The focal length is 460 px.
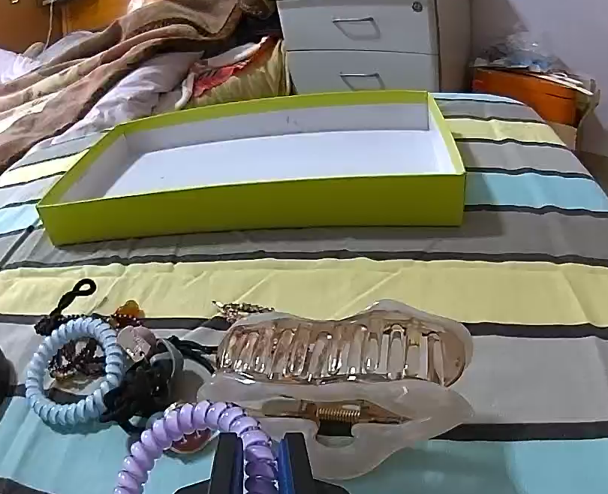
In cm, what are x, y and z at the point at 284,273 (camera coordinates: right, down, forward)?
(-1.0, 1.4, 23.8)

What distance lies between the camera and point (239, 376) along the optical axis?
0.446 ft

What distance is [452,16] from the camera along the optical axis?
1016mm

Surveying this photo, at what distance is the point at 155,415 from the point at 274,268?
0.343 feet

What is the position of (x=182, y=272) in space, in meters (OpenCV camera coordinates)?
(-0.067, 0.013, 0.252)

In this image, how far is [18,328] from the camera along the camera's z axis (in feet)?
0.764

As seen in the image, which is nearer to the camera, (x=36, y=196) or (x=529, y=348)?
(x=529, y=348)

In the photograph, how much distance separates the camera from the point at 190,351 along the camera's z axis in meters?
0.198

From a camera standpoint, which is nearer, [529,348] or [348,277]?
[529,348]

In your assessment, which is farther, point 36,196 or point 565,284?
point 36,196

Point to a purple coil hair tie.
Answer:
(147,467)

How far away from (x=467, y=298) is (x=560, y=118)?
1112 millimetres

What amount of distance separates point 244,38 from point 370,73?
37.5 cm

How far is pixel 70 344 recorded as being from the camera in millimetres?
197

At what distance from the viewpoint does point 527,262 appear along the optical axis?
22.5 cm

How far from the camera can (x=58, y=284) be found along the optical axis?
0.854ft

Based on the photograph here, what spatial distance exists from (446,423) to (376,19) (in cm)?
101.0

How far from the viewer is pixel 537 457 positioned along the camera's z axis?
5.50 inches
